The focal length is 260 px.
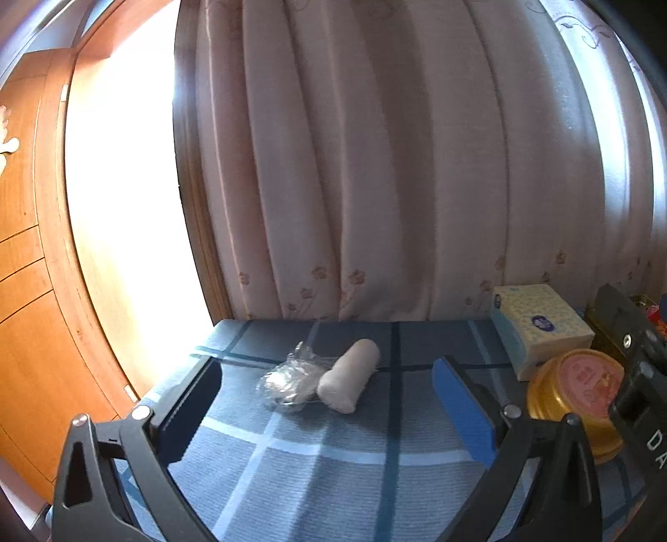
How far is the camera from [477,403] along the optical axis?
0.220 ft

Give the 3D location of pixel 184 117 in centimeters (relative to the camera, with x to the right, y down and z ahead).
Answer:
(-24.1, -28.7, 31.5)

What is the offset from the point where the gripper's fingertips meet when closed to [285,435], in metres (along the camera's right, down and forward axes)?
(-0.034, 0.090, 0.055)

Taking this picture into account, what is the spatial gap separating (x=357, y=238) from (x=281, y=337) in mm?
159

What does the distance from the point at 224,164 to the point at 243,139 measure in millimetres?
38

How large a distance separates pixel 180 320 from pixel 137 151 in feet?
2.143

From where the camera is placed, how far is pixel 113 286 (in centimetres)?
82.4

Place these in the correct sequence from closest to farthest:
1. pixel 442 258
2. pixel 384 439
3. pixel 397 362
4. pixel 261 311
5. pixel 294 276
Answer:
pixel 384 439 → pixel 397 362 → pixel 442 258 → pixel 294 276 → pixel 261 311

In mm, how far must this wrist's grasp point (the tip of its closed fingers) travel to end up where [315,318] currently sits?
227

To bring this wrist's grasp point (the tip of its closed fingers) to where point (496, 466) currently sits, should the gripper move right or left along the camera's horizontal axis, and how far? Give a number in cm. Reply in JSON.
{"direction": "right", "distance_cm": 4.3}

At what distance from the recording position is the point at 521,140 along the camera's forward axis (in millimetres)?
196

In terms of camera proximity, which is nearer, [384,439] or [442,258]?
[384,439]

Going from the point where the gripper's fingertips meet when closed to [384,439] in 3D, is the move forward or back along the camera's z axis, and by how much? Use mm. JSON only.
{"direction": "forward", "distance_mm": 40}

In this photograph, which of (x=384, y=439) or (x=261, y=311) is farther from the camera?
(x=261, y=311)

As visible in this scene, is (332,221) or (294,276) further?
(294,276)

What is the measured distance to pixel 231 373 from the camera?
265mm

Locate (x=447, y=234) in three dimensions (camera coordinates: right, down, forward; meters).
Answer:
(0.141, -0.060, 0.270)

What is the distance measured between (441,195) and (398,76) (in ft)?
0.482

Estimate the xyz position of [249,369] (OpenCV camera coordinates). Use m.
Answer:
(-0.087, 0.095, 0.271)

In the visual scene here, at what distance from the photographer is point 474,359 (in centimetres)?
23.3

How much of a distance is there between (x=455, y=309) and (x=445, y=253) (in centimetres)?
8.4

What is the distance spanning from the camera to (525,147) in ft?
0.650

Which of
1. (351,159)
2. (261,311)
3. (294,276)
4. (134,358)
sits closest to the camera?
(351,159)

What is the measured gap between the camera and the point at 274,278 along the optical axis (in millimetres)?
335

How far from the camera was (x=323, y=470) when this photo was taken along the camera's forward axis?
5.94 inches

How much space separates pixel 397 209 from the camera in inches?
10.53

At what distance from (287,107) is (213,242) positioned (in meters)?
0.250
